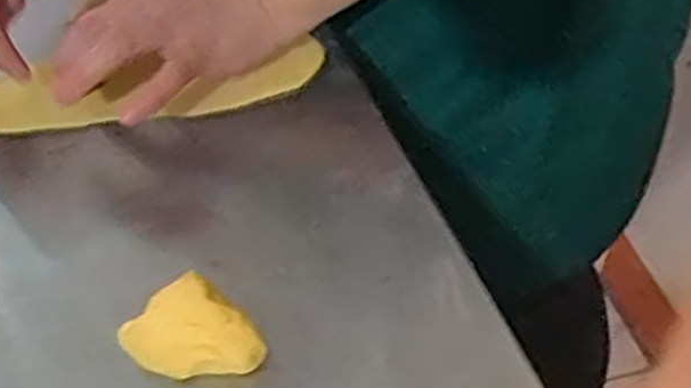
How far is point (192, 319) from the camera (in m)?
0.430
